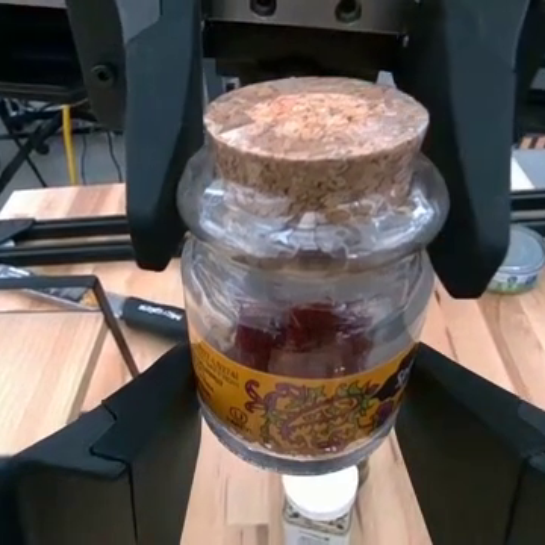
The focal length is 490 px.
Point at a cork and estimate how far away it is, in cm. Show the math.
Position in the image: (314, 137)
Endpoints: (211, 149), (418, 149)
Size in the image = 418 - 211 = 207 px
True size ≈ 2.6 cm
Depth = focal length · true size / size in the image = 490 · 2.6 / 207 = 6.2 cm
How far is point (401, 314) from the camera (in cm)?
7.2
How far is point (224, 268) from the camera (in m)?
0.069
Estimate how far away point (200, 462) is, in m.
0.420
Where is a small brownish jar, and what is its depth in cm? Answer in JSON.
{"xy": [314, 189], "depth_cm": 5.8}
